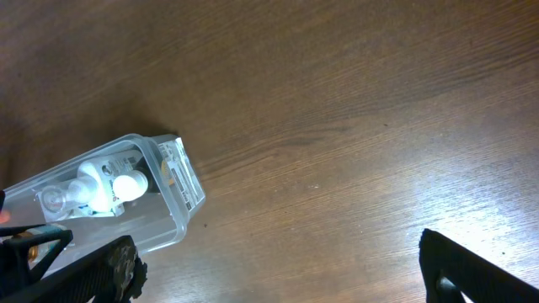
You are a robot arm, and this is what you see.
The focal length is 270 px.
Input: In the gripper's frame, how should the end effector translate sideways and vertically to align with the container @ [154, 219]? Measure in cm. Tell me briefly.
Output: You'd move 17.8 cm left and 20.4 cm down.
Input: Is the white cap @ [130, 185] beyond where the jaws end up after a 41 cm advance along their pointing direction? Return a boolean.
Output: False
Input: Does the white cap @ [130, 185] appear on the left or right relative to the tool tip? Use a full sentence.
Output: To bring the tool in line with the white cap @ [130, 185], nudge it left.
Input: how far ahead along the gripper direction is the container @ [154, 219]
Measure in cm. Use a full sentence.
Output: The axial distance from the jaws to the container @ [154, 219] is 27.0 cm.
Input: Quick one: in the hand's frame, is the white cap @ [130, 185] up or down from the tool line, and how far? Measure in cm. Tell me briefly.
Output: The gripper should go 8.1 cm down.
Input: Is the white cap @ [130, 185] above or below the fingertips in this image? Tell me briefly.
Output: The white cap @ [130, 185] appears above the fingertips in the image.
